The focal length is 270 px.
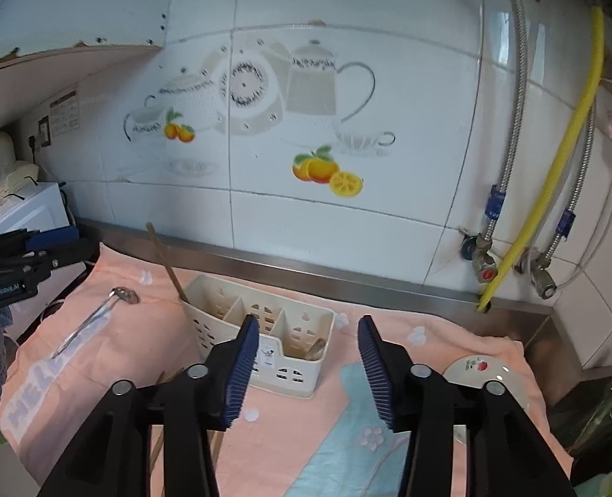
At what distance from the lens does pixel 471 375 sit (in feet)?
1.17

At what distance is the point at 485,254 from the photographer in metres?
0.30

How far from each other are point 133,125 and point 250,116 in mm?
238

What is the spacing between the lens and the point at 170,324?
0.43 meters

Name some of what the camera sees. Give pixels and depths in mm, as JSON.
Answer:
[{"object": "short utensil", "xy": [316, 347], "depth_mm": 323}, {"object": "metal ladle", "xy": [91, 319], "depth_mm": 383}]

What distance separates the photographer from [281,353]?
0.939ft

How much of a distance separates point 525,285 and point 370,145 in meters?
0.38

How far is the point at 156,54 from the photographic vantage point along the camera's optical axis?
28.9 centimetres

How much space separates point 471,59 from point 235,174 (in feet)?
1.23

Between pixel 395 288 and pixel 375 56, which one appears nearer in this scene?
pixel 375 56

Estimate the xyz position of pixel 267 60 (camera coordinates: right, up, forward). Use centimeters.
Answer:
(-5.0, 24.7, 28.2)

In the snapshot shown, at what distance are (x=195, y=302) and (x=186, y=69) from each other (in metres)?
0.35

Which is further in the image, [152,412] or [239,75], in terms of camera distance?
[239,75]

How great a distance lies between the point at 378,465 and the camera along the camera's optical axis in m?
0.25

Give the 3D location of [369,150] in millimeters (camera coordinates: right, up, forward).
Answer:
(83, 128, 322)

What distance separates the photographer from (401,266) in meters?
0.40

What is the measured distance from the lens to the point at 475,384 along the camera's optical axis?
341mm

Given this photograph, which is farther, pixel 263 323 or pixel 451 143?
pixel 263 323
